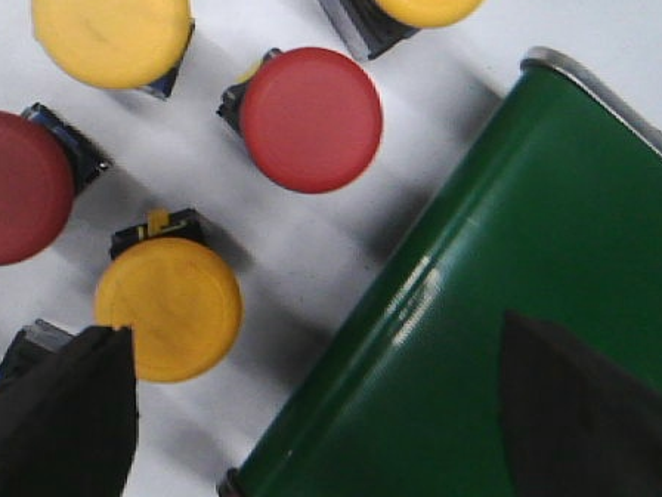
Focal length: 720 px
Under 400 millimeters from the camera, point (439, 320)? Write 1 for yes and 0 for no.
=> 1
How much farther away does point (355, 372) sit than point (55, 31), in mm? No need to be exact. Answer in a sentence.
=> The extra depth of point (355, 372) over point (55, 31) is 34 millimeters.
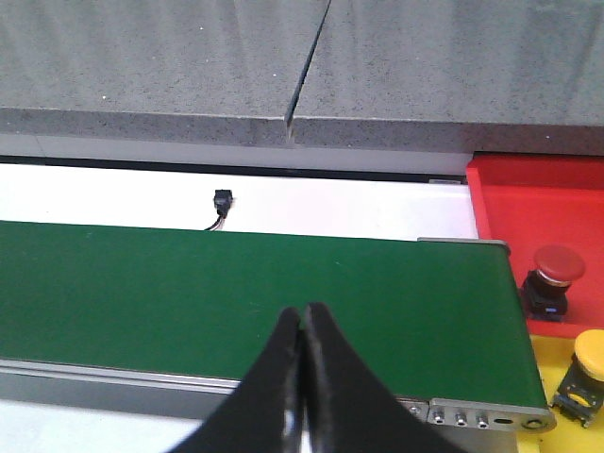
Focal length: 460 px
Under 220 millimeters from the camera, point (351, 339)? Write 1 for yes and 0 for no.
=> 0
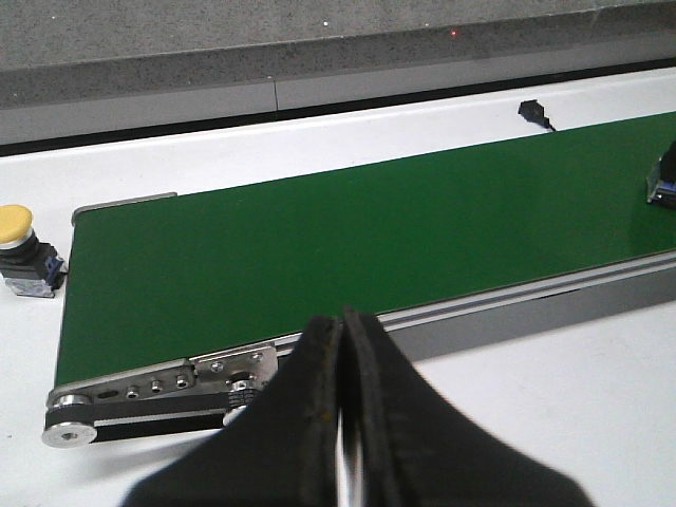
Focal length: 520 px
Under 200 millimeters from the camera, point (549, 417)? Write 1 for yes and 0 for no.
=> 0
